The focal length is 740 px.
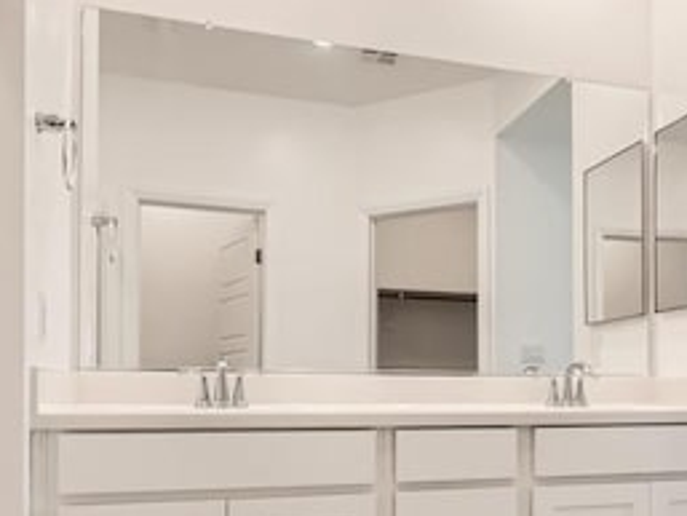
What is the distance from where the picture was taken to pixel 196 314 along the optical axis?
208 centimetres

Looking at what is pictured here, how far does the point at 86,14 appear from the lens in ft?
7.18

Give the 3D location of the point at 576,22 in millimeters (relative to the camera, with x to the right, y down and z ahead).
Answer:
(793, -773, 2593)

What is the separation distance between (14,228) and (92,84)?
77 centimetres

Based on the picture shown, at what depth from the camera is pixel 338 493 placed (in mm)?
1600

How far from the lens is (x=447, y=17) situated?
8.19 feet

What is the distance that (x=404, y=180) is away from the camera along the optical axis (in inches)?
91.8

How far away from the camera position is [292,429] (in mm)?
1599

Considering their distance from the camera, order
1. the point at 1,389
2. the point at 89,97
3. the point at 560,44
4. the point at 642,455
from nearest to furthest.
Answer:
the point at 1,389, the point at 642,455, the point at 89,97, the point at 560,44

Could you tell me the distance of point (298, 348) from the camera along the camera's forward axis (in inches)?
84.6

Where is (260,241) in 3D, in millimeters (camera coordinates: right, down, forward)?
(-231, -32, 2187)

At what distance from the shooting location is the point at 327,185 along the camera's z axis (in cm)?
227

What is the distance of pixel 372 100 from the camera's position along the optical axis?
92.4 inches

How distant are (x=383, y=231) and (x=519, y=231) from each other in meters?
0.45

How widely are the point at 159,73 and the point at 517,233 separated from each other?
1.16 m

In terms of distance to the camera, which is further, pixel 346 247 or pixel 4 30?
pixel 346 247

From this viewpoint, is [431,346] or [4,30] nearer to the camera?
[4,30]

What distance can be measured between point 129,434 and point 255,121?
3.51ft

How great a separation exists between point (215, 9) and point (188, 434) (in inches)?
51.8

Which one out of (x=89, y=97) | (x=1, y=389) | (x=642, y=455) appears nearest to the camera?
(x=1, y=389)

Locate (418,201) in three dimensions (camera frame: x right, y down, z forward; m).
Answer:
(0.24, -0.16, 2.32)

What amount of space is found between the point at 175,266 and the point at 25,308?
66cm

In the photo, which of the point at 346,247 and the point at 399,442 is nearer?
the point at 399,442
